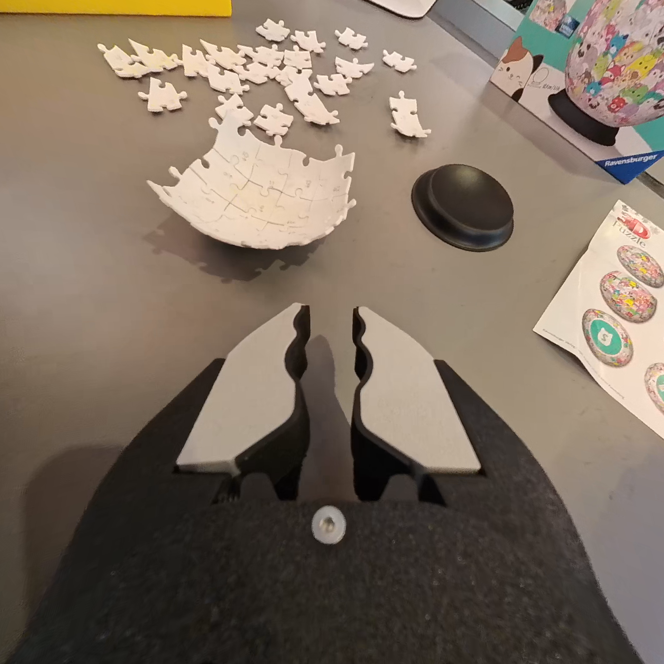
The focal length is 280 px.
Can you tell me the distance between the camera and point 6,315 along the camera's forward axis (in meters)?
0.15

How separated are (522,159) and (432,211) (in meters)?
0.15

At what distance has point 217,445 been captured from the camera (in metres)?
0.07

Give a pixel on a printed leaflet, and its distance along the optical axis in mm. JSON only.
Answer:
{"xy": [610, 323], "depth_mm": 215}

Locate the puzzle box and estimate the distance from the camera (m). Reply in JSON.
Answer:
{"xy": [592, 72], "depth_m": 0.265}

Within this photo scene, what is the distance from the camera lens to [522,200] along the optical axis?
25.5cm

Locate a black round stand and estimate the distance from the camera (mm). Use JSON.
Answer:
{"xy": [463, 204], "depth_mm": 221}

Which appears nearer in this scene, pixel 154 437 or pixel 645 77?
pixel 154 437

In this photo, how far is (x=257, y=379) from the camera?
85mm

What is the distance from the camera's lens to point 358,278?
0.19 m

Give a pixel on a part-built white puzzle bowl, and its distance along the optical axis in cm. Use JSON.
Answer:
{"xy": [262, 194], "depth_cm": 19.6}

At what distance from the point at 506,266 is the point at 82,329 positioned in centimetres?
28.7

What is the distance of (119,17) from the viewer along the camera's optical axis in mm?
259

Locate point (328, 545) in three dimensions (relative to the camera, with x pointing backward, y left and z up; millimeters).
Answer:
(-47, 1, -36)

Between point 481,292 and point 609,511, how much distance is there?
148mm

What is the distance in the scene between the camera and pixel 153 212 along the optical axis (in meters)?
0.19

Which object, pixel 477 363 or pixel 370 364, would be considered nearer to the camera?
pixel 370 364

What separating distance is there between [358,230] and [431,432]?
0.569 feet

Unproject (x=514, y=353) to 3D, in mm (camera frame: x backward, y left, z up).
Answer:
(-191, -125, -15)

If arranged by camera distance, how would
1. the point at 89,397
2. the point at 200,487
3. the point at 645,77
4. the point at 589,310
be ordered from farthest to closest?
the point at 645,77
the point at 589,310
the point at 89,397
the point at 200,487

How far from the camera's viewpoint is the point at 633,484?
6.63 inches
